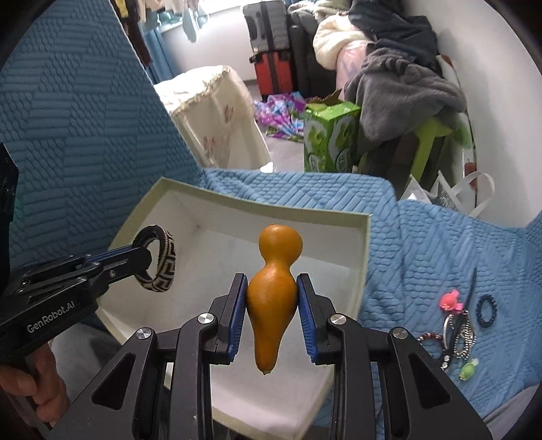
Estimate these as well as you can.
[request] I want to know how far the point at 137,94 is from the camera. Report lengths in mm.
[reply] 216 mm
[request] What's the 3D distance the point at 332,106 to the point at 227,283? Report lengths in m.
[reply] 0.697 m
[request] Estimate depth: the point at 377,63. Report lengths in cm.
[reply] 40.4 cm
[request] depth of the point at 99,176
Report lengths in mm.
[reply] 197 mm
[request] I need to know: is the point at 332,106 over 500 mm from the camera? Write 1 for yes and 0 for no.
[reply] 1
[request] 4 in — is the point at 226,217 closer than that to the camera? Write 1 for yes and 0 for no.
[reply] 0
